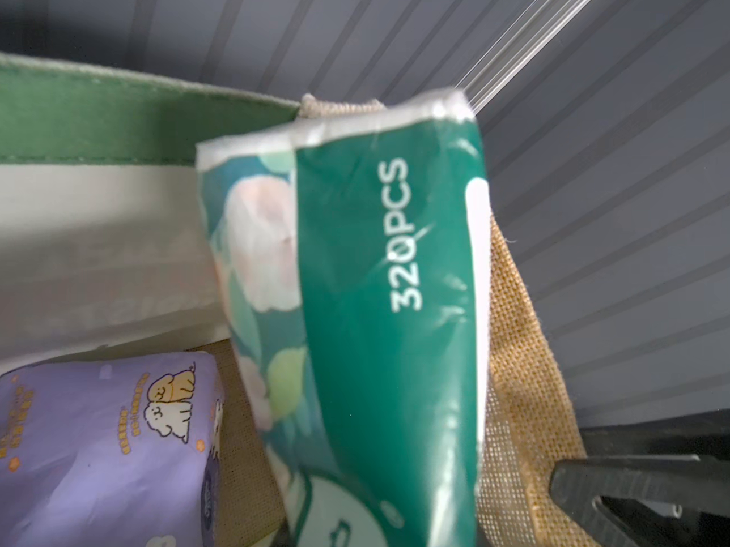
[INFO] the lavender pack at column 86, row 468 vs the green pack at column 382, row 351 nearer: green pack
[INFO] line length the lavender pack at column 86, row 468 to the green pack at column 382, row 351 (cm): 18.1
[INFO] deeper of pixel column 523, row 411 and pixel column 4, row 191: pixel column 523, row 411
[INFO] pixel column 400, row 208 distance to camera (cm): 5.7
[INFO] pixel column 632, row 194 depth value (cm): 45.2
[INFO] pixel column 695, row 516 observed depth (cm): 11.1
